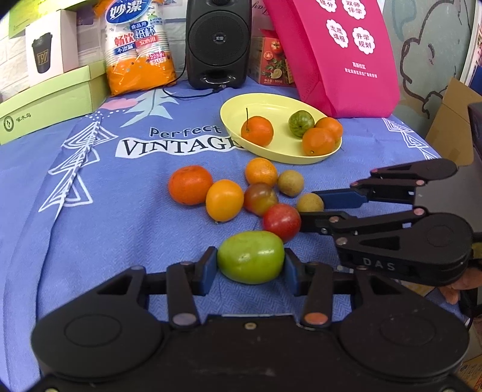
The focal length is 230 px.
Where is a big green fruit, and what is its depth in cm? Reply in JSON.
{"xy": [250, 257], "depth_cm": 13.2}
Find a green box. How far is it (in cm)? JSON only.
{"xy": [76, 93], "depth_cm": 28.0}
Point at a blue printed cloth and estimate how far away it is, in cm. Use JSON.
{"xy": [87, 207], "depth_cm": 18.1}
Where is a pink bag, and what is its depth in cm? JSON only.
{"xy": [337, 46], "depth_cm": 34.9}
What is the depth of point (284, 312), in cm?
13.7
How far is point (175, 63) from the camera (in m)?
0.452
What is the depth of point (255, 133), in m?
0.258
